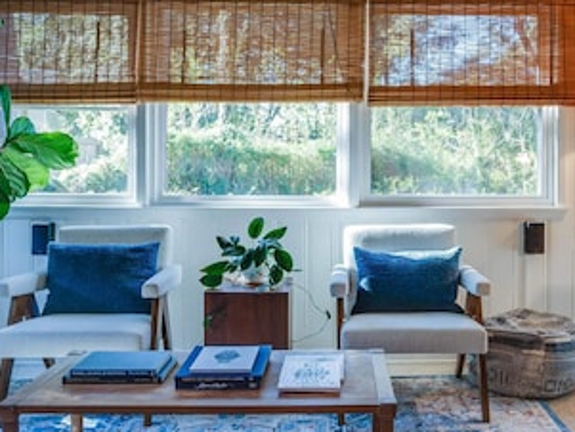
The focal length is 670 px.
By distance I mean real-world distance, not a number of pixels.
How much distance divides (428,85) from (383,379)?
6.51ft

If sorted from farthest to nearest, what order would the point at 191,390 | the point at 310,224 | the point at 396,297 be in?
the point at 310,224
the point at 396,297
the point at 191,390

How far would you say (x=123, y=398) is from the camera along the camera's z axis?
2.19m

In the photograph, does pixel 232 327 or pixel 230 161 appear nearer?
pixel 232 327

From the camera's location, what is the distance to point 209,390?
2232 mm

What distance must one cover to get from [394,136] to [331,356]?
68.7 inches

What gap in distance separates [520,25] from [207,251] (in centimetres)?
222

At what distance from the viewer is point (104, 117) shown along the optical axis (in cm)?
404

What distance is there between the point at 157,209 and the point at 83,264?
0.67 metres

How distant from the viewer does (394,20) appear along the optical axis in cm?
371

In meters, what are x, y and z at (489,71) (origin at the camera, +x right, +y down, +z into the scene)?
(1.16, -0.83, 3.67)

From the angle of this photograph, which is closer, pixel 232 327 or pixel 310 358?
pixel 310 358

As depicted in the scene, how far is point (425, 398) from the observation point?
3335 millimetres

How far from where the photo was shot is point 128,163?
4047 millimetres

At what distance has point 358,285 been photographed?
131 inches

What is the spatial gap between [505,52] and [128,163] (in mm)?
2291

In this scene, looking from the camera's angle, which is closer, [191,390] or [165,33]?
[191,390]

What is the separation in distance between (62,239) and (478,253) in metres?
2.28

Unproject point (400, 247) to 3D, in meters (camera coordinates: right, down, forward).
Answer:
(0.60, 0.16, 3.50)

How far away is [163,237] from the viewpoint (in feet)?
11.9

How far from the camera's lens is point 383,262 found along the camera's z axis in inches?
130

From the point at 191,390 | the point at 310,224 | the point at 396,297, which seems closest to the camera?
the point at 191,390

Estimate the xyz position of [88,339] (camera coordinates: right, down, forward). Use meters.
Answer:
(-0.83, 0.51, 3.00)
